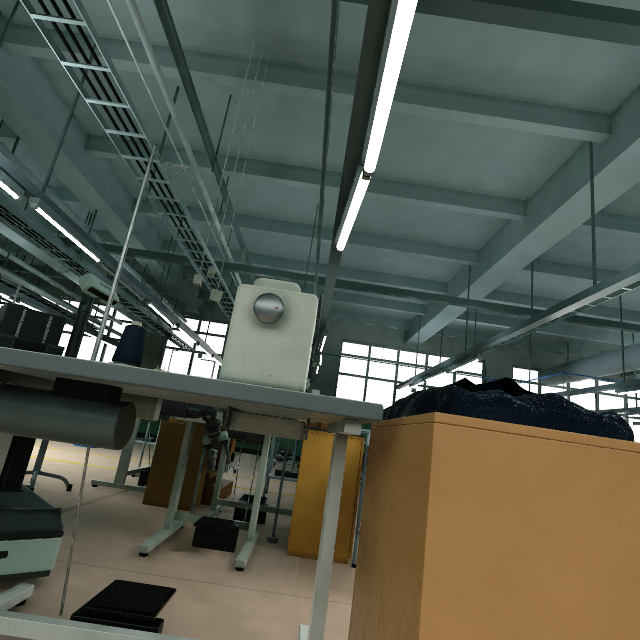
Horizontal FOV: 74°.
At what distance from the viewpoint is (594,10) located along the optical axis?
82.52 inches

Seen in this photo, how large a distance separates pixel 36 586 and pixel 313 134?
14.807 feet

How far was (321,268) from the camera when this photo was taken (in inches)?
323.08

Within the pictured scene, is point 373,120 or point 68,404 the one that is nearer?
point 68,404

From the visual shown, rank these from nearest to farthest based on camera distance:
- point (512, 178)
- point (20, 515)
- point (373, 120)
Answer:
point (20, 515)
point (373, 120)
point (512, 178)

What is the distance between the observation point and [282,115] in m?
4.521

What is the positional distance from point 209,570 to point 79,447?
17.783 feet

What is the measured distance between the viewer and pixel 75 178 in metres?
5.445

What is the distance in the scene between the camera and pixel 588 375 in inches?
379.62

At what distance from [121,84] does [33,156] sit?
4429mm

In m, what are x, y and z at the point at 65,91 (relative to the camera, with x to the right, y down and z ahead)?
(-2.796, -2.510, 4.648)

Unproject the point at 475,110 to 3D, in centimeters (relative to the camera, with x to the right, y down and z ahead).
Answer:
(141.3, -190.4, 384.5)

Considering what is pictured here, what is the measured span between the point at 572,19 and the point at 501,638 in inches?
103.79

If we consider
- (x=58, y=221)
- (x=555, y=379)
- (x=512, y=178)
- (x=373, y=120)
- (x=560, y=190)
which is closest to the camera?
(x=373, y=120)

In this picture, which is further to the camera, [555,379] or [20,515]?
[555,379]

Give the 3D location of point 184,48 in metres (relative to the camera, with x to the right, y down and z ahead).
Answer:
(-1.242, -2.488, 3.877)

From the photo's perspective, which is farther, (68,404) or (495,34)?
(495,34)

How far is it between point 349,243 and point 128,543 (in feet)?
17.408

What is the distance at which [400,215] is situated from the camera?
6121 millimetres

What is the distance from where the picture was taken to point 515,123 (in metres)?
3.878

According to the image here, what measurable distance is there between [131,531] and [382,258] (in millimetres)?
6080

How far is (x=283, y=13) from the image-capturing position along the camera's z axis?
3413mm

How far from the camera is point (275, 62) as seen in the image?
3.880 m
